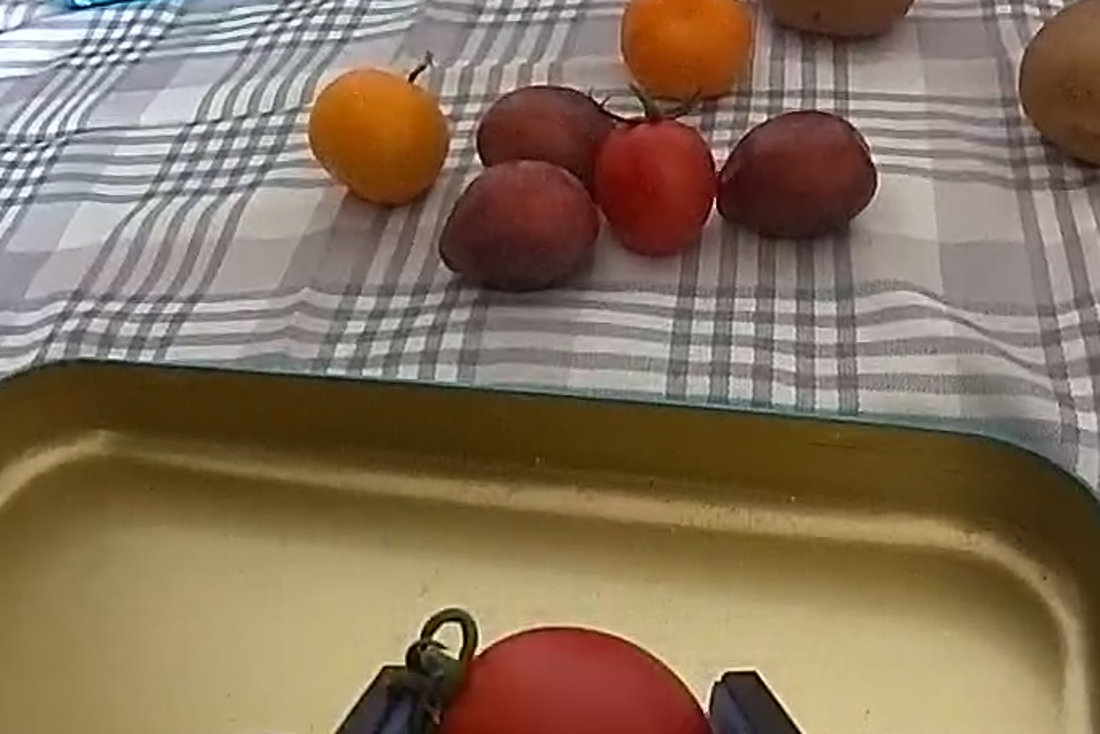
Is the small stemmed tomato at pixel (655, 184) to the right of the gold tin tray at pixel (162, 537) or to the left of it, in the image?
right
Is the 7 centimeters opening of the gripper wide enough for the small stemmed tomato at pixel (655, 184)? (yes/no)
yes
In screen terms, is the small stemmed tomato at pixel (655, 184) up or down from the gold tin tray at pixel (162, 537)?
up
